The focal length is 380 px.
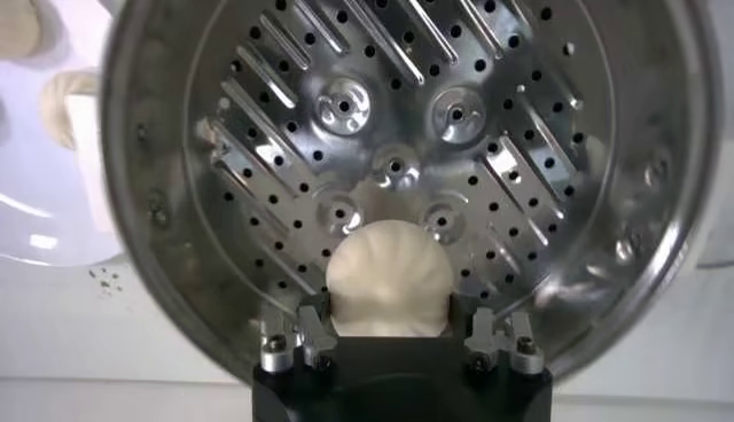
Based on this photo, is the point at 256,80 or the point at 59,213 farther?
the point at 59,213

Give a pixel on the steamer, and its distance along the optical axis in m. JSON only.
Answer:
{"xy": [275, 172], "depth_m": 0.245}

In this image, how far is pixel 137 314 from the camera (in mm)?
482

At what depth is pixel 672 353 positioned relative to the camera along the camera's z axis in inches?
18.67

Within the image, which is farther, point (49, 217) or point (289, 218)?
point (49, 217)

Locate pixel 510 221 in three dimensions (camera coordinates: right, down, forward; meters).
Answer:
(0.093, 0.006, 0.250)

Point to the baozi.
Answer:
(388,279)

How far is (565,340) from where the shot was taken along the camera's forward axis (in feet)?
0.75

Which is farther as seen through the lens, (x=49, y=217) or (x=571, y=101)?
(x=49, y=217)

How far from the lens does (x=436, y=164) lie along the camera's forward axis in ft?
0.79

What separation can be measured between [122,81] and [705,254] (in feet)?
1.85

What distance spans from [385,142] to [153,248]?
147 mm

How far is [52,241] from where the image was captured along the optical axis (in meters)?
0.44

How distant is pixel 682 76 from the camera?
166 millimetres

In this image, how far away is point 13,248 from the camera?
1.454ft

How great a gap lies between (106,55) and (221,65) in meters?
0.07

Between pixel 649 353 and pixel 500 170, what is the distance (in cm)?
41.6

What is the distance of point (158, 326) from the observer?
1.595ft

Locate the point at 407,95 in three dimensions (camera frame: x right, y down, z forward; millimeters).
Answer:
(22, -71, 227)
